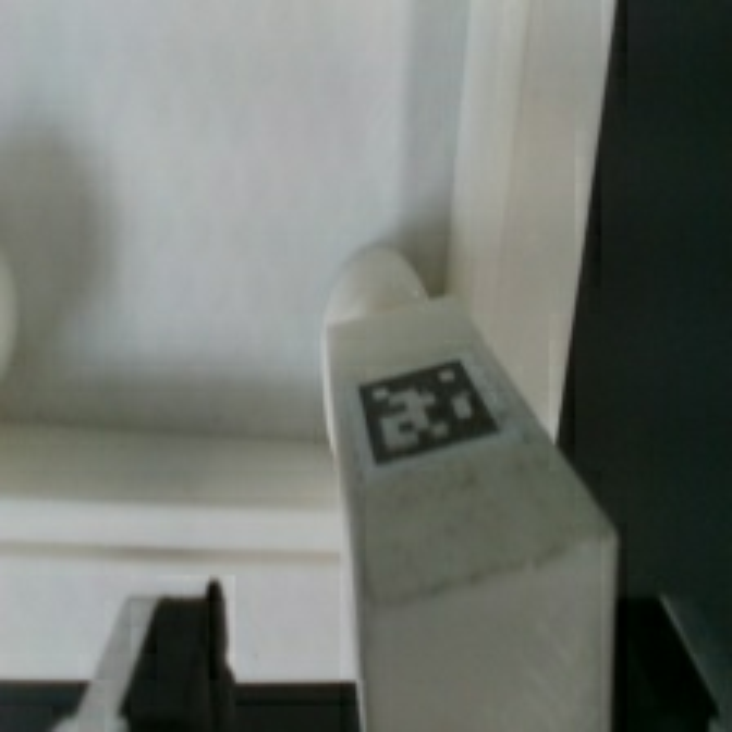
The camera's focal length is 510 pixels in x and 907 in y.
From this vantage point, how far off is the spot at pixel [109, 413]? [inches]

5.8

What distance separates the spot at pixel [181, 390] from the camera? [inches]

5.9

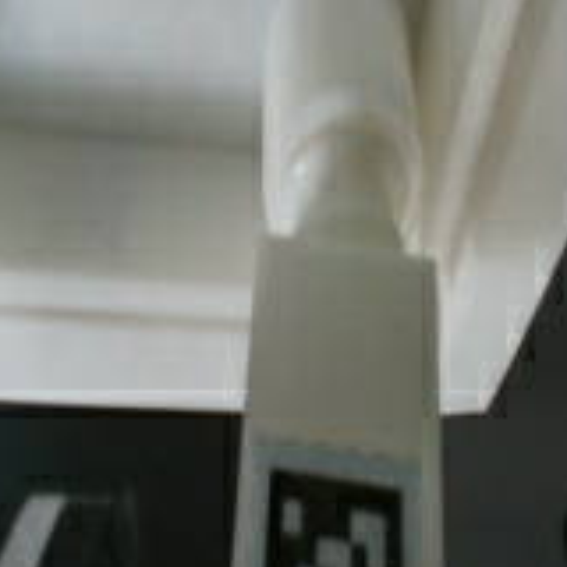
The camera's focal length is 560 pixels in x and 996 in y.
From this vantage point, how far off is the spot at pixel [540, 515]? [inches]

9.8

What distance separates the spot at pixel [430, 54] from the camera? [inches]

4.7

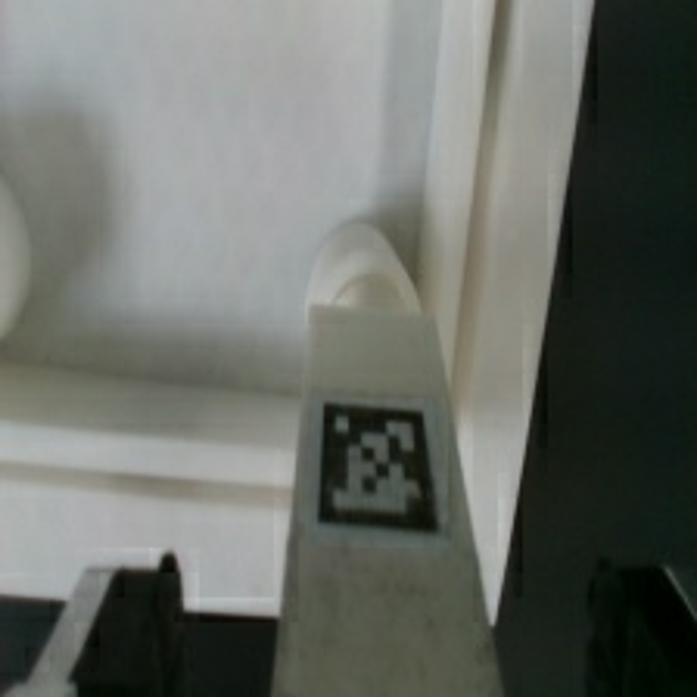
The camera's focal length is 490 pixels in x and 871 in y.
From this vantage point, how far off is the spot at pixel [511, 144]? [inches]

5.2

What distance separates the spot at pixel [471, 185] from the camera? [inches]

5.2

